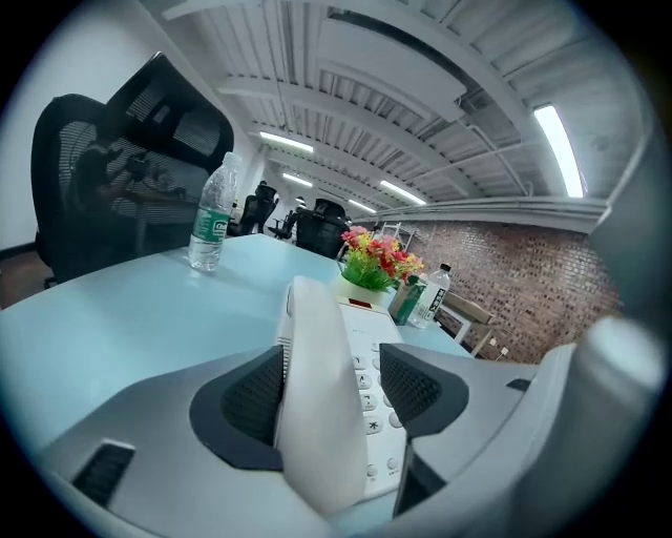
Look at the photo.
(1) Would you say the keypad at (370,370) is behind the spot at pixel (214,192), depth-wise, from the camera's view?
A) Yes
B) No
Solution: B) No
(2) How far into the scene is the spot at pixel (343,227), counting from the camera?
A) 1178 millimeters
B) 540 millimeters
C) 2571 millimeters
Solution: A) 1178 millimeters
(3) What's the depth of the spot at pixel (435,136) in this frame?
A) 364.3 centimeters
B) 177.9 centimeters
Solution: B) 177.9 centimeters
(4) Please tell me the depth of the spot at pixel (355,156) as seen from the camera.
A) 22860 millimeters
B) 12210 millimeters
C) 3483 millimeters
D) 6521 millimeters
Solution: C) 3483 millimeters
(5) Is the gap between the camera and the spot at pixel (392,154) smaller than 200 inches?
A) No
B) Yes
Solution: B) Yes
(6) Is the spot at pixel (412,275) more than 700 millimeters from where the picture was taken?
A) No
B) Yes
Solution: A) No
